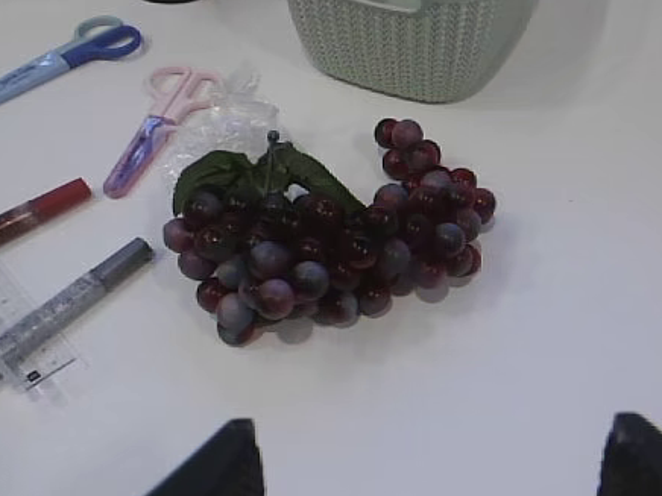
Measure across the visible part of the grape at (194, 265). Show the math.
Real size: about 1.7 cm
Endpoints: (179, 256), (210, 275)
Apparent size = sqrt((210 - 179)^2 + (275 - 256)^2) = 36 px
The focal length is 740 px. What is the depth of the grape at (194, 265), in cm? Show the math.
Distance from the camera = focal length * real size / apparent size = 740 * 1.7 / 36 = 34.9 cm
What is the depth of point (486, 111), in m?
0.510
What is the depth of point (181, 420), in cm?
36.0
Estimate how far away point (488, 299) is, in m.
0.412
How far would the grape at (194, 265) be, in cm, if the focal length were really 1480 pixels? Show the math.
Distance from the camera = focal length * real size / apparent size = 1480 * 1.7 / 36 = 69.9 cm
